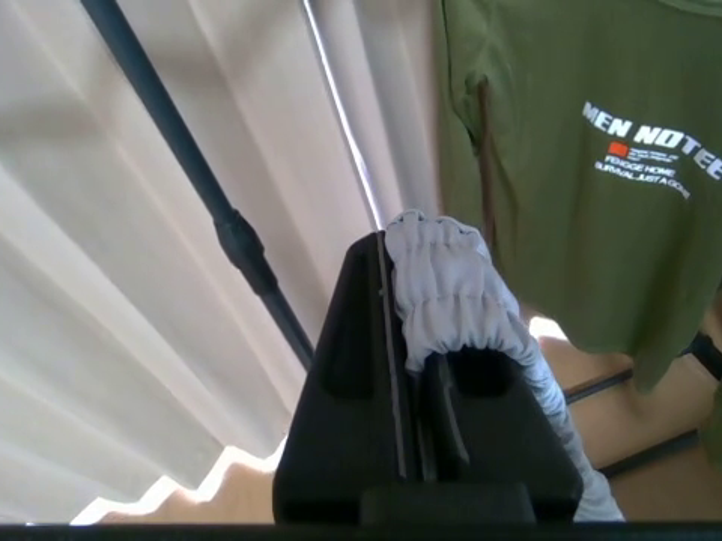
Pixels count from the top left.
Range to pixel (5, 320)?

Depth: 0.718 meters.

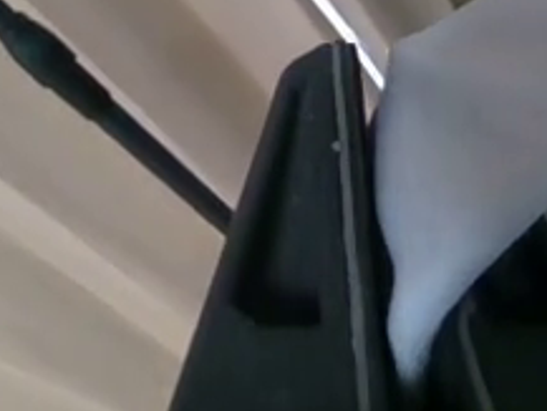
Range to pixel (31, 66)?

Depth: 0.543 meters.

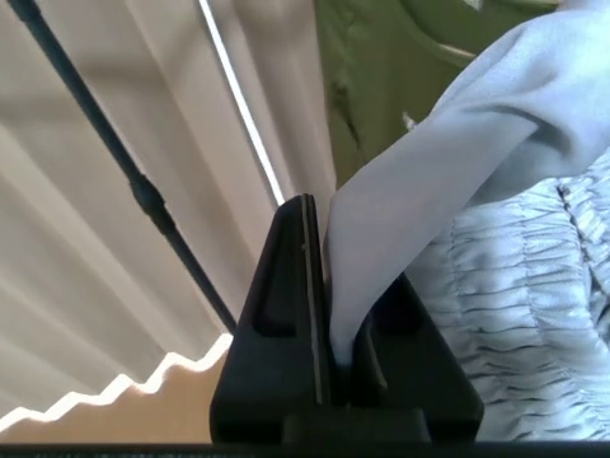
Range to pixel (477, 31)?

Depth: 0.415 meters.

